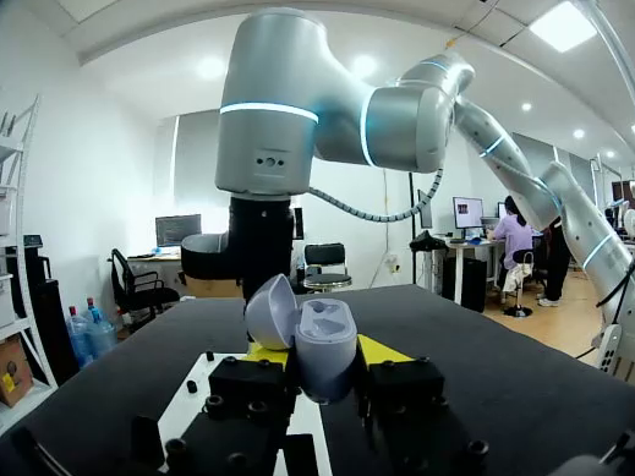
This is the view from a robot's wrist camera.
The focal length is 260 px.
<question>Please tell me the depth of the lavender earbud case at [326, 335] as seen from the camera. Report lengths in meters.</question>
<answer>0.099 m</answer>
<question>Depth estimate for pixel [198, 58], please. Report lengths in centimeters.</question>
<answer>168.1 cm</answer>
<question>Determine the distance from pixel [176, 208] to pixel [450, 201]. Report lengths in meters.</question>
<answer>3.357 m</answer>
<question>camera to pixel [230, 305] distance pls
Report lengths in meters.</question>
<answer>0.618 m</answer>
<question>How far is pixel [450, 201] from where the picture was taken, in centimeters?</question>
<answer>288.6 cm</answer>
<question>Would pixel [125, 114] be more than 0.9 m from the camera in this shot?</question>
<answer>yes</answer>
